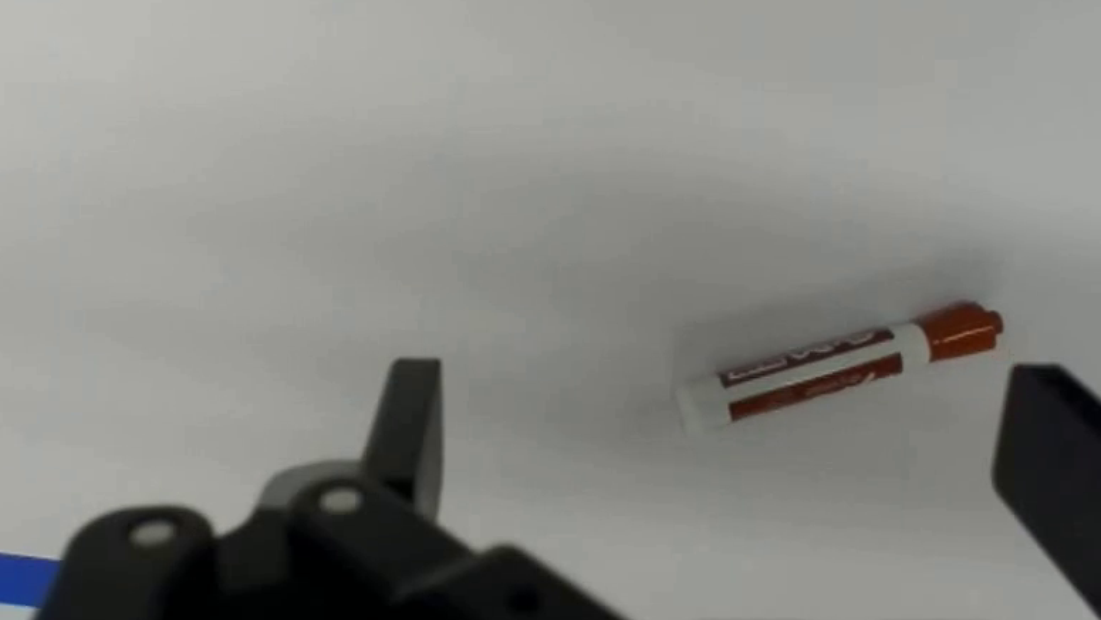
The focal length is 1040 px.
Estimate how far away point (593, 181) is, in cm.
35.5
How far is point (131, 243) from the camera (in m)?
0.35
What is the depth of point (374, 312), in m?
0.37
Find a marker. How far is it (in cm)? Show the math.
Pixel: (794, 377)
Opposite edges: (680, 410), (1001, 319)
Size in pixels = √((1001 − 680)² + (410 − 319)²) = 334 px
True size ≈ 12.1 cm
Distance = focal length × true size / size in pixels = 1040 × 12.1 / 334 = 37.7 cm
